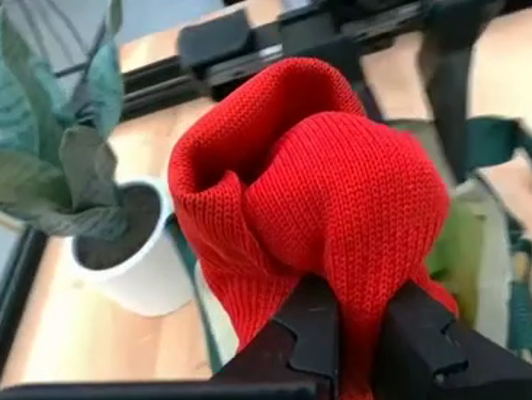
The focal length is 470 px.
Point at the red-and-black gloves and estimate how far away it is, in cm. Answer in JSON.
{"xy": [316, 224], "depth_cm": 9.1}
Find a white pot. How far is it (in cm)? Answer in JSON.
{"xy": [127, 269], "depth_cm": 33.4}
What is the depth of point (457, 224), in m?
0.183
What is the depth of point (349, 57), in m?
0.194
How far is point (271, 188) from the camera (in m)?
0.095
